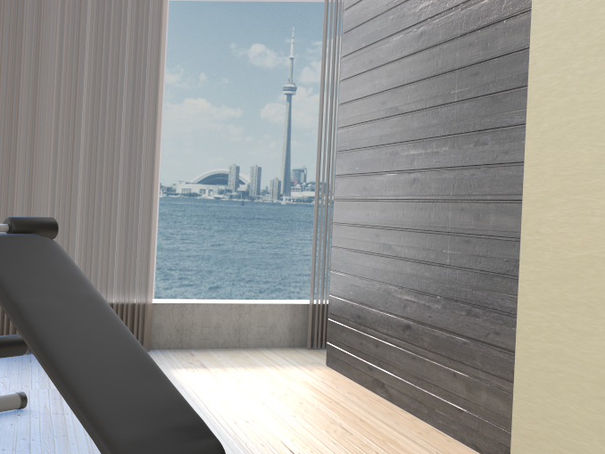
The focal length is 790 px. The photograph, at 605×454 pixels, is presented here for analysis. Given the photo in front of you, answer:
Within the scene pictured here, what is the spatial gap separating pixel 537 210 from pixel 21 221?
221 centimetres

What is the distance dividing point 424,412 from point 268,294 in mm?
31350

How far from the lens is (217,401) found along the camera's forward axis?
336 cm

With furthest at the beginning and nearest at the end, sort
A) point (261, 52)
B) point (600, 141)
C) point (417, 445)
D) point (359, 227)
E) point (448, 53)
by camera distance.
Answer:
point (261, 52) → point (359, 227) → point (448, 53) → point (417, 445) → point (600, 141)

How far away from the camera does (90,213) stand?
14.0 feet

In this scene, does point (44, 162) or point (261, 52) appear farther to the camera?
point (261, 52)

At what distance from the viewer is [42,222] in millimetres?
2886

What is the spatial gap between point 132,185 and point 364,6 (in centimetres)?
157

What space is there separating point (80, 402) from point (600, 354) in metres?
1.62

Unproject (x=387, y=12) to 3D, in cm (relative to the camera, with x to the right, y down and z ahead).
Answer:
(40, -100, 364)

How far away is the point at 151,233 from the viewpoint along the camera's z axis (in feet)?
14.3

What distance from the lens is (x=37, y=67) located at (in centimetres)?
416

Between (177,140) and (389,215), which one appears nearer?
(389,215)

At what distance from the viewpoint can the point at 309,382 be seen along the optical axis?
3807mm

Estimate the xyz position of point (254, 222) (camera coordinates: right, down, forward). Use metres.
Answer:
(-2.06, -0.20, 34.44)

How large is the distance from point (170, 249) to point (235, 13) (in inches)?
422

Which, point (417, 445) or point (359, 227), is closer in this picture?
point (417, 445)

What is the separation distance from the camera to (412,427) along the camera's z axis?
3.07 meters

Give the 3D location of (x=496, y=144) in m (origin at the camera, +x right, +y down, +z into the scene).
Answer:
(0.68, -0.29, 2.73)

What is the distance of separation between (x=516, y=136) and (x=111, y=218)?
243cm

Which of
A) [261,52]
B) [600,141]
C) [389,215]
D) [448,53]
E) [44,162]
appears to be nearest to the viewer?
[600,141]

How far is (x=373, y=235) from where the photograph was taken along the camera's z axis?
3704 mm

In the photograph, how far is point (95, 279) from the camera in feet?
14.1
